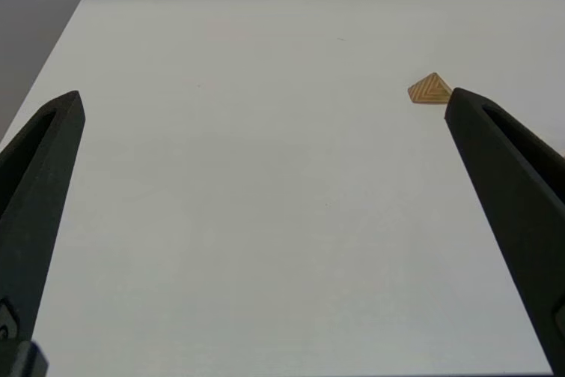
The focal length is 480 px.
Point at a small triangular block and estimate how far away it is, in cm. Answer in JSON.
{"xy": [430, 91], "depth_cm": 51.0}
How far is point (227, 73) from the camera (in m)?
0.561
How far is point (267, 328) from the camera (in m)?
0.330
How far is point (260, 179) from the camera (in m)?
0.435
